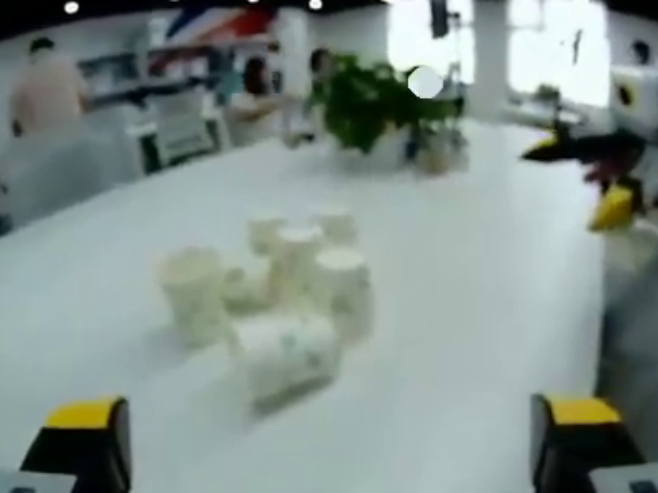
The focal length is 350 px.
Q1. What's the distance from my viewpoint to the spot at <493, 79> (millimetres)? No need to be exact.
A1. Approximately 4358 mm.

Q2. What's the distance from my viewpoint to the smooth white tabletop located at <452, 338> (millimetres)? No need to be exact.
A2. Approximately 341 mm.

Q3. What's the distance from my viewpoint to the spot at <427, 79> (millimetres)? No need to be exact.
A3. Approximately 807 mm.

